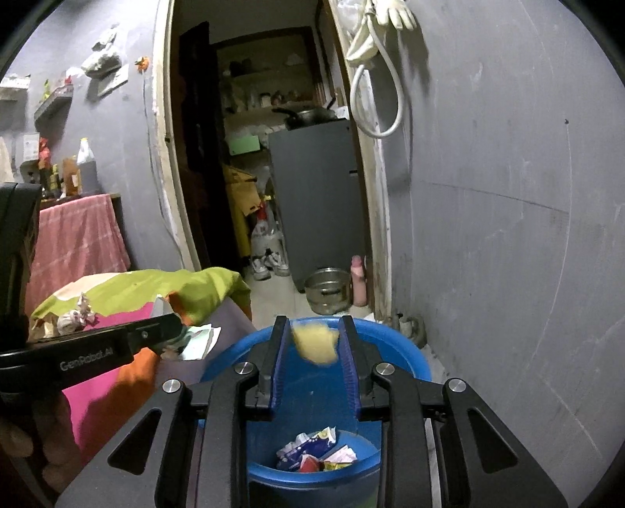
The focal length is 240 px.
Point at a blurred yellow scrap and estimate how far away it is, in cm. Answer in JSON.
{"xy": [316, 345], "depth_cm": 11.0}
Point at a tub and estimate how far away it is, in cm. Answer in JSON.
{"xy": [393, 344], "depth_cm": 28.6}
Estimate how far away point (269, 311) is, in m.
1.18
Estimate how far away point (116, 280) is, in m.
0.39
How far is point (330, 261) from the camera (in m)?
1.22
